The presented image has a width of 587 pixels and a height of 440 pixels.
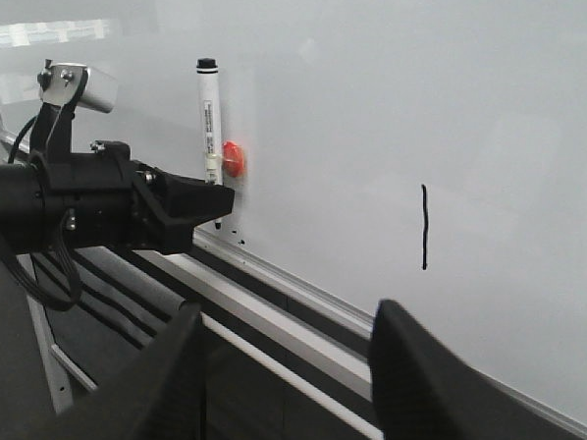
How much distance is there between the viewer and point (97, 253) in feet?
2.070

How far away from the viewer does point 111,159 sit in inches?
12.27

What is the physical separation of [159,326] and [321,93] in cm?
38.4

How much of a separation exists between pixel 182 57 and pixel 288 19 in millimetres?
118

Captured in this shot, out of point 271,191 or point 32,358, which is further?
point 32,358

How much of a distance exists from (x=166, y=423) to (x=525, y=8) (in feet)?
0.772

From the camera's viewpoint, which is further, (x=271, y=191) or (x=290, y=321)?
(x=290, y=321)

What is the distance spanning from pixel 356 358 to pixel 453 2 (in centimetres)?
26.2

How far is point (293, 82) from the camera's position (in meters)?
0.325

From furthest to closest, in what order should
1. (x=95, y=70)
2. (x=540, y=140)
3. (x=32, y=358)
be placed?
(x=32, y=358), (x=95, y=70), (x=540, y=140)

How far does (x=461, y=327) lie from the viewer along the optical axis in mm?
300

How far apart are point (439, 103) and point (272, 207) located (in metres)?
0.159

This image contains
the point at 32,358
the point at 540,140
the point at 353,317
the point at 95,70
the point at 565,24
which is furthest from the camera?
the point at 32,358

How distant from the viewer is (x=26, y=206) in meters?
0.276

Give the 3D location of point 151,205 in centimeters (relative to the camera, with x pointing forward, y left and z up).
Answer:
(29.4, 8.7, 0.9)

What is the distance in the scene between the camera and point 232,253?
0.431m

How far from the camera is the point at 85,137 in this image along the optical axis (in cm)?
54.9

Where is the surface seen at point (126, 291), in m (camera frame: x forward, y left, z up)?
(0.606, 0.209, -0.089)

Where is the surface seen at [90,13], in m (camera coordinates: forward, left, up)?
(0.461, 0.195, 0.199)

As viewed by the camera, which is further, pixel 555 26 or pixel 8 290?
pixel 8 290

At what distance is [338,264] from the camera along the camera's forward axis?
352 millimetres

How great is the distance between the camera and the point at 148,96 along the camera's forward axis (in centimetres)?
44.0

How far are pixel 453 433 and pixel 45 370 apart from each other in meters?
1.239
